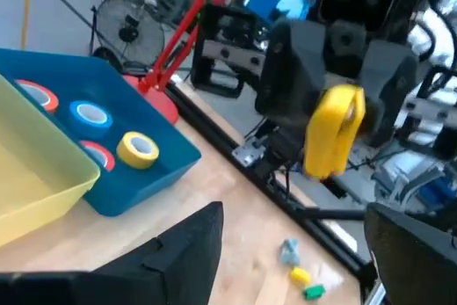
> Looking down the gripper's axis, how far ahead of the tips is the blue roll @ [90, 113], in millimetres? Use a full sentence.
Projected onto the approach axis, the distance from the fingertips to the blue roll @ [90, 113] comes to 340 millimetres.
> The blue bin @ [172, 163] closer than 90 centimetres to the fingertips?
Yes.
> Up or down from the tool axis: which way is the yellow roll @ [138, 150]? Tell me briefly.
It's down in the gripper's frame.
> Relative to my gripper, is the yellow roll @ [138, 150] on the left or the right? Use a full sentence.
Aligning the TCP with the yellow roll @ [138, 150] requires a shift to the left.
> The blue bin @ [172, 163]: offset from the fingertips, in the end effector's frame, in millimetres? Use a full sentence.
The gripper should go 178 millimetres to the left, 121 millimetres down and 379 millimetres forward.
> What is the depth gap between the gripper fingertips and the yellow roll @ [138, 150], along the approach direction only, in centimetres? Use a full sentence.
The gripper's remaining advance to be level with the yellow roll @ [138, 150] is 33.4 centimetres.
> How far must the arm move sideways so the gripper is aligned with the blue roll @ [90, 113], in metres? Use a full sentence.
Measured left/right from the fingertips, the blue roll @ [90, 113] sits 0.283 metres to the left.
